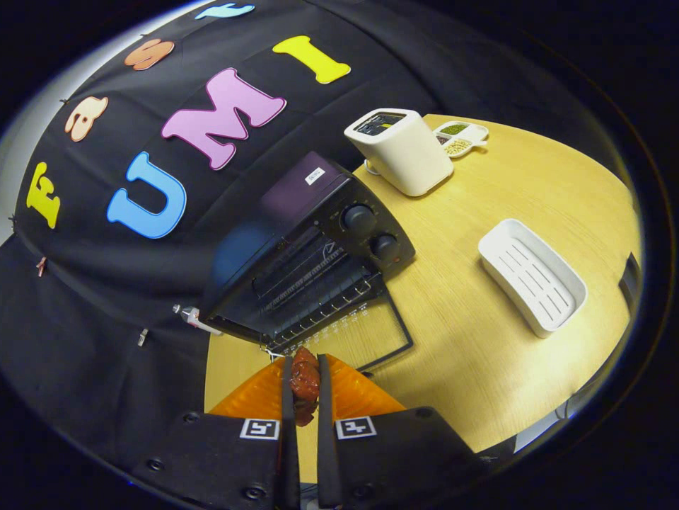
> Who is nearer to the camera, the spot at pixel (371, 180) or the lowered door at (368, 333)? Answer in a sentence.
That's the lowered door at (368, 333).
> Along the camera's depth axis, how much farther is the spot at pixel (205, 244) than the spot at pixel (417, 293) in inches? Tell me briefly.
17.2 inches farther.
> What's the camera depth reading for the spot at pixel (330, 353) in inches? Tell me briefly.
Roughly 13.3 inches from the viewpoint.
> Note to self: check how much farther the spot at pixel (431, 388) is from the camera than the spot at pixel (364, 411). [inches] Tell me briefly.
5.7 inches farther.
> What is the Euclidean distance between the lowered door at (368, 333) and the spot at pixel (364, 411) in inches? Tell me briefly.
Around 10.0 inches.
